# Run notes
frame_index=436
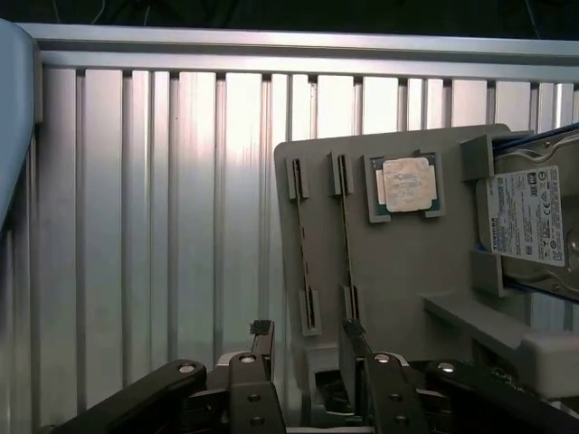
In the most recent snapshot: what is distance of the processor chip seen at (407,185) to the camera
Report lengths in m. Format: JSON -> {"answer_m": 0.292}
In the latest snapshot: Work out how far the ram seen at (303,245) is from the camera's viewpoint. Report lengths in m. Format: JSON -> {"answer_m": 0.299}
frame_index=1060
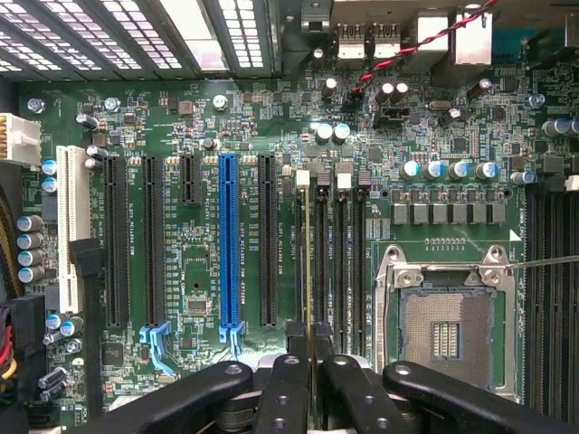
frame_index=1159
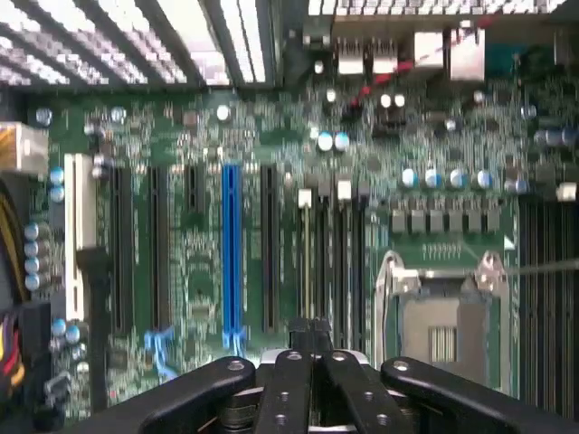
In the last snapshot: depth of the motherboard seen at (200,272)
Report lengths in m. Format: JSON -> {"answer_m": 0.199}
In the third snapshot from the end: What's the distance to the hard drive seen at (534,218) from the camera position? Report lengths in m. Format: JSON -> {"answer_m": 0.234}
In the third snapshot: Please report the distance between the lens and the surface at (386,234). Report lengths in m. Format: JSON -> {"answer_m": 0.199}
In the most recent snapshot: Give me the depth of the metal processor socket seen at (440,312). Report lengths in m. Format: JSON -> {"answer_m": 0.197}
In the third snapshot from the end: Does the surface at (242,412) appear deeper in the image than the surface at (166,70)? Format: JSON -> {"answer": false}
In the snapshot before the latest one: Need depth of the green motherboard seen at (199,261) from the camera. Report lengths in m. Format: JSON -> {"answer_m": 0.195}
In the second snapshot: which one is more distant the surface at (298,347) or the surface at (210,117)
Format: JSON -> {"answer": "surface at (210,117)"}
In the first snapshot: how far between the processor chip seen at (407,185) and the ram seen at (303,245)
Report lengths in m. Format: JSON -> {"answer_m": 0.099}
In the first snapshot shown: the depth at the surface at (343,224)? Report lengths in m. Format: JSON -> {"answer_m": 0.303}
